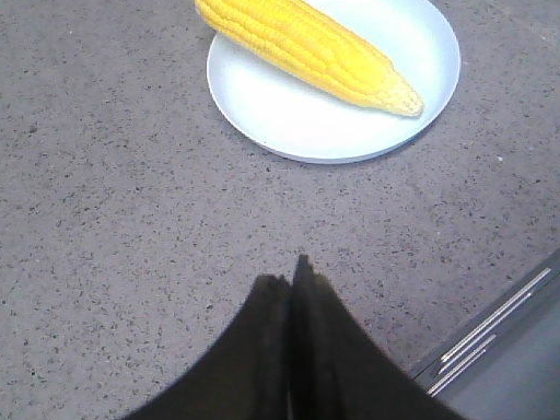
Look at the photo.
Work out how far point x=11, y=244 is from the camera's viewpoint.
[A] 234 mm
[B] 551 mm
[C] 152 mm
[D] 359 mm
[D] 359 mm

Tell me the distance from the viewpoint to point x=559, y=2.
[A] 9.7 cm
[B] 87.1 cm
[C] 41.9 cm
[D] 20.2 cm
[C] 41.9 cm

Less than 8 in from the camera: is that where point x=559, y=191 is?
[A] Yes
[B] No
[B] No

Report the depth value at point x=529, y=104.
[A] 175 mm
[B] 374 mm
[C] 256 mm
[B] 374 mm

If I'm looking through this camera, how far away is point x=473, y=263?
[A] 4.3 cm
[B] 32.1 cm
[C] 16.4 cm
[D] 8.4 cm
[B] 32.1 cm

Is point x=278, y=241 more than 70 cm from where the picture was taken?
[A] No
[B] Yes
[A] No

